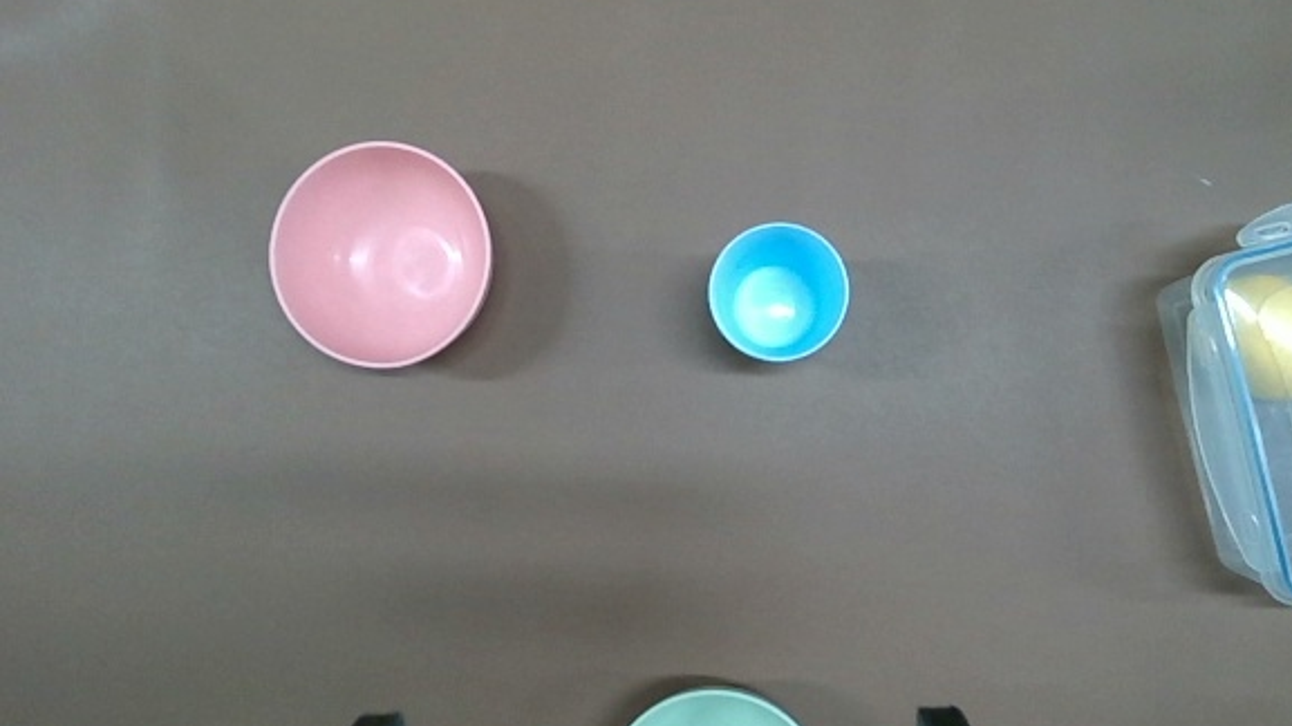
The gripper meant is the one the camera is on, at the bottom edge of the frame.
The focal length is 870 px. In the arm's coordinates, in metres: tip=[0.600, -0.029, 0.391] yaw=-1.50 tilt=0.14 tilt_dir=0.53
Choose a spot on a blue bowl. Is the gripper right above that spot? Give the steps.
Blue bowl: pixel (778, 294)
Spot straight below the gripper: (737, 500)
Gap right in the picture ≈ 0.027 m
Gap up in the picture ≈ 0.130 m
Picture right, in the arm's axes = (cos(yaw), sin(yaw)) = (cos(-1.50), sin(-1.50)) = (0.071, -0.997)
Picture up, in the arm's axes = (-sin(yaw), cos(yaw)) = (0.997, 0.071)
Move = gap right * picture right + gap up * picture up = 0.027 * (0.071, -0.997) + 0.130 * (0.997, 0.071) = (0.132, -0.018) m
New position = tip + move = (0.600, -0.029) + (0.132, -0.018) = (0.732, -0.047) m
Length of the move = sqrt(0.132^2 + (-0.018)^2) = 0.133 m
Lined up (within 0.02 m)? 0.133 >= 0.02, so no
